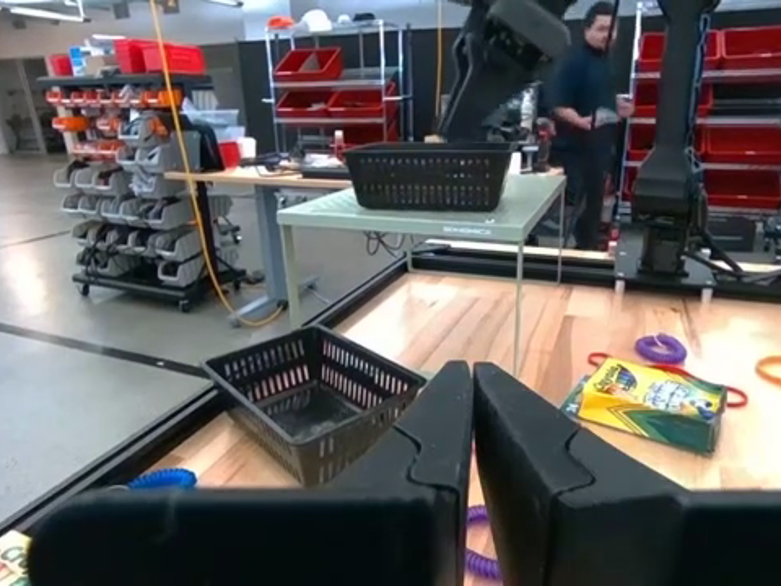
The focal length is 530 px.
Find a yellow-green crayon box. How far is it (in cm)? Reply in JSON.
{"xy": [654, 404], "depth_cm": 40.5}
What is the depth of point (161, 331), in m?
2.61
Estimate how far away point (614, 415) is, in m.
0.41
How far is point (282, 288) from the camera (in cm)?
288.6
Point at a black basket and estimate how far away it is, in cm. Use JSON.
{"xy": [412, 176], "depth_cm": 46.0}
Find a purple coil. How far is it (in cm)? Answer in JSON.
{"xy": [658, 347], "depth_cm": 53.8}
